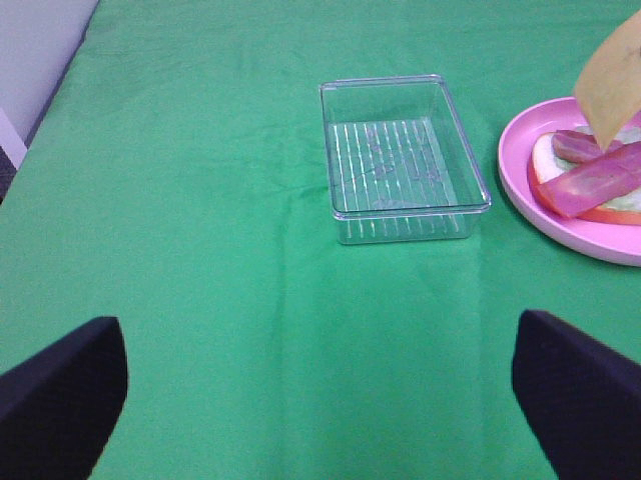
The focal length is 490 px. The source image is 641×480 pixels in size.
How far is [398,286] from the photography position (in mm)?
419

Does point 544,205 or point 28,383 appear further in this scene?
point 544,205

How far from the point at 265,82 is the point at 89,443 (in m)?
0.560

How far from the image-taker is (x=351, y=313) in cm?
40.3

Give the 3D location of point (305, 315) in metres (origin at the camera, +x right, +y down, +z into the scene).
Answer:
(-0.010, 0.080, 0.403)

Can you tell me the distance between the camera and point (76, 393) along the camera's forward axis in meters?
0.098

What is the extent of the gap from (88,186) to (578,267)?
46.9cm

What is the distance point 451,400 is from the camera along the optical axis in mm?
357

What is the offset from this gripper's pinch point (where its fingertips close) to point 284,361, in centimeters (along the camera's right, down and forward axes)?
(-2.5, 7.8, 25.7)

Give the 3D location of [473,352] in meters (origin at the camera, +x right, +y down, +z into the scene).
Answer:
(0.118, 0.103, 0.380)

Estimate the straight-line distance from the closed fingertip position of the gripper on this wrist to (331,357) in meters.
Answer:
0.270

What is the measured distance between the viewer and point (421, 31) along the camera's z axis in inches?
27.15

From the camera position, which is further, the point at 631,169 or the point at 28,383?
the point at 631,169

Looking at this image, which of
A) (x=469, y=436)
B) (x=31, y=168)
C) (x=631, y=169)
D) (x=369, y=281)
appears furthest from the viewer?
(x=31, y=168)

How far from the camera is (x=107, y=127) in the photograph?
1.860ft

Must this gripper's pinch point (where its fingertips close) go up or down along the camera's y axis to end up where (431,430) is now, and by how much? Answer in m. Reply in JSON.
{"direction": "down", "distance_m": 0.115}

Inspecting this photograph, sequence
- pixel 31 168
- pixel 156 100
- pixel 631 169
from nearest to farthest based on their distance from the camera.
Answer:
pixel 631 169
pixel 31 168
pixel 156 100

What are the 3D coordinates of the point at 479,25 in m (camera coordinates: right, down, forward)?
(0.225, -0.270, 0.696)

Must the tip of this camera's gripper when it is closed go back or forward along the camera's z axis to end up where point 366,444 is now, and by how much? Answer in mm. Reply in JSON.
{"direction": "forward", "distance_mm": 218}

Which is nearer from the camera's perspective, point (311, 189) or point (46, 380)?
point (46, 380)

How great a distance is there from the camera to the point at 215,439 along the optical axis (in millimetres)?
343

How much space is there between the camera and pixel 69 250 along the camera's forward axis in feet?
1.483

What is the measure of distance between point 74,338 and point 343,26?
0.674m

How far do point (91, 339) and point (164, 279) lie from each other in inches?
13.33

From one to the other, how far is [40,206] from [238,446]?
0.313 m

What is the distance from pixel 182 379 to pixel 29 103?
41.3cm

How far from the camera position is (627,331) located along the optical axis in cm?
38.9
